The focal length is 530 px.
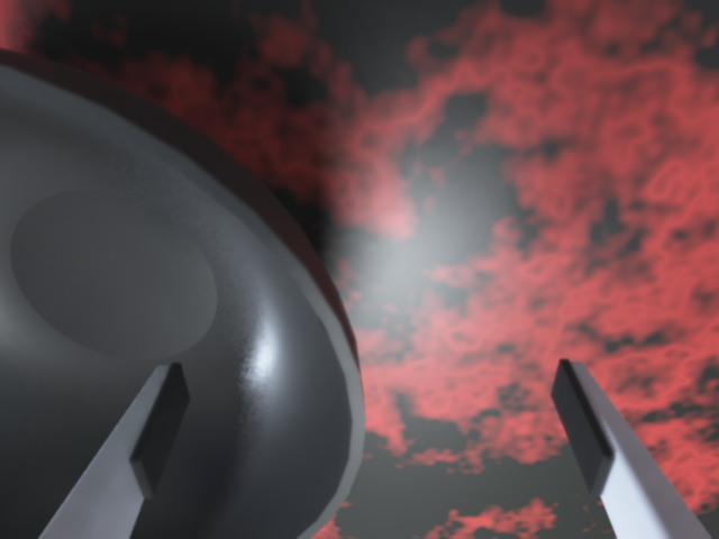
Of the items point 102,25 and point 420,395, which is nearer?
point 102,25

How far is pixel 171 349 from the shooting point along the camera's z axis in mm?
178

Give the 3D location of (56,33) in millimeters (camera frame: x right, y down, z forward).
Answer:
(-74, -58, 129)

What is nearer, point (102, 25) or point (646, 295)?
point (102, 25)

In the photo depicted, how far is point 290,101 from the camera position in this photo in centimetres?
13.6

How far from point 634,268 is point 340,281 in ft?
0.287

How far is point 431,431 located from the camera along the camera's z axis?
20.0 centimetres

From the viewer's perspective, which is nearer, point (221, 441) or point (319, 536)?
point (221, 441)

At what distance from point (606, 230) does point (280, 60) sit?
10.0cm

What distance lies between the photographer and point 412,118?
13.6 centimetres

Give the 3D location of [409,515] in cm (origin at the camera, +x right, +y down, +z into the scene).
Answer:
(2.2, 10.6, 22.9)

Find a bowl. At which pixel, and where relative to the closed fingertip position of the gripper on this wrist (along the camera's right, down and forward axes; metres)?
(154,297), offset (-0.067, -0.018, 0.035)

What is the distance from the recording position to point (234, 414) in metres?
0.178

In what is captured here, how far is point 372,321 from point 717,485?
157 mm

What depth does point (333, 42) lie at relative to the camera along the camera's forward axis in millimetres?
127

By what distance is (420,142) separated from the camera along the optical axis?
5.50 inches

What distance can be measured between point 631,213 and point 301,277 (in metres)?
0.102

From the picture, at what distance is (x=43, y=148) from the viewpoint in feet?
0.455
